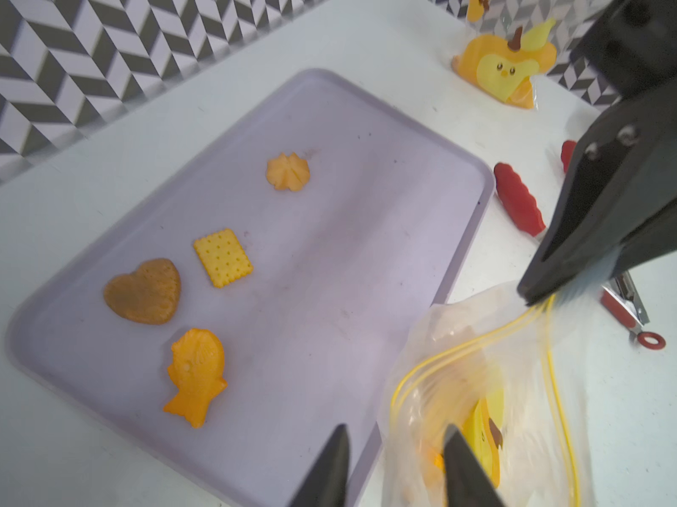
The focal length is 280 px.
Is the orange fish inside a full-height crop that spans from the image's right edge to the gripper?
No
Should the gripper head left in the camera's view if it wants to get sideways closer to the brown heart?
Yes
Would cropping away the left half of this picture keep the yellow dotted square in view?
No
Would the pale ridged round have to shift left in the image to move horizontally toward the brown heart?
Yes
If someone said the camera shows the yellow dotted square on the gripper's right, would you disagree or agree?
Disagree
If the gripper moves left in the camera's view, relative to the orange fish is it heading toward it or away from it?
Toward it
